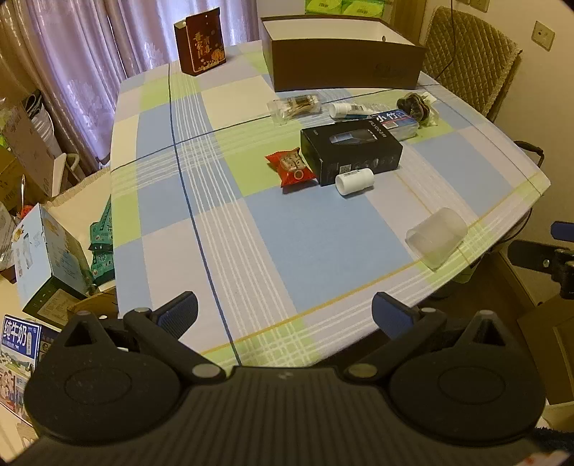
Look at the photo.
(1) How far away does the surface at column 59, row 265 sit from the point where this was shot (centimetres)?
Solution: 38.5
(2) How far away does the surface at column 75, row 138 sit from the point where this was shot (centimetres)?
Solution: 110.0
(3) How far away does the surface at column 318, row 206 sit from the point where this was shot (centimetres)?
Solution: 32.3
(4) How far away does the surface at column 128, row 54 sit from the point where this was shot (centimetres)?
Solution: 97.3
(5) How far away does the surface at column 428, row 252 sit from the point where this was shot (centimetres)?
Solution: 27.0
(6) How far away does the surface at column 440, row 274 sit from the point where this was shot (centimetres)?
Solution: 26.8
